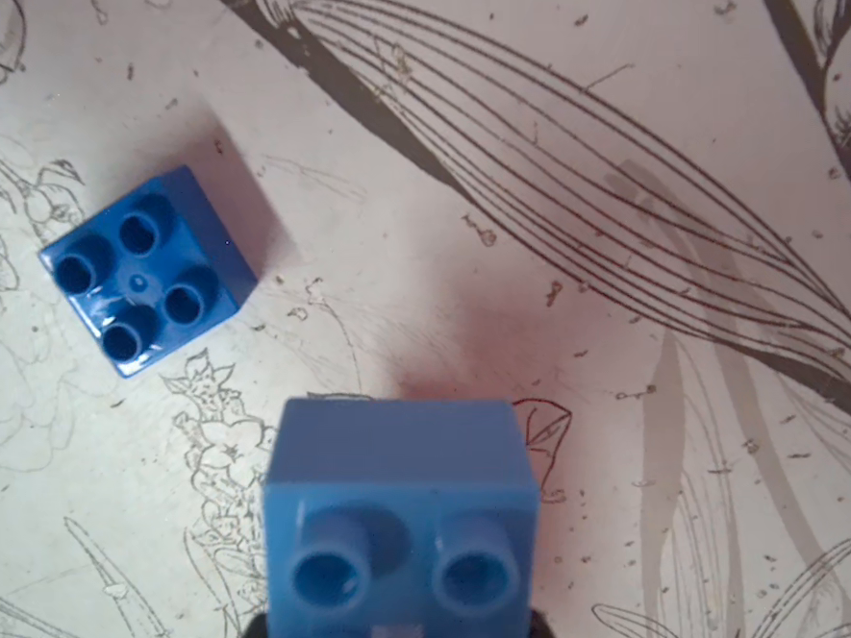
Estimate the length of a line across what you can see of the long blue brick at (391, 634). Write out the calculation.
Real span: about 3.1 cm
Edges: (268, 634), (528, 634)
Apparent span = 528 - 268 = 260 px
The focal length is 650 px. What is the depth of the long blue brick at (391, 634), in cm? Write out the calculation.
Depth = focal length * real span / apparent span = 650 * 3.1 / 260 = 7.8 cm
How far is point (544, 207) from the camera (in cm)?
15.1
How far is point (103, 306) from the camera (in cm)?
13.8
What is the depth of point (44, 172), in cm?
15.1
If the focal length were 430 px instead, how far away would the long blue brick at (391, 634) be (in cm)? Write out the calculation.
Depth = focal length * real span / apparent span = 430 * 3.1 / 260 = 5.1 cm
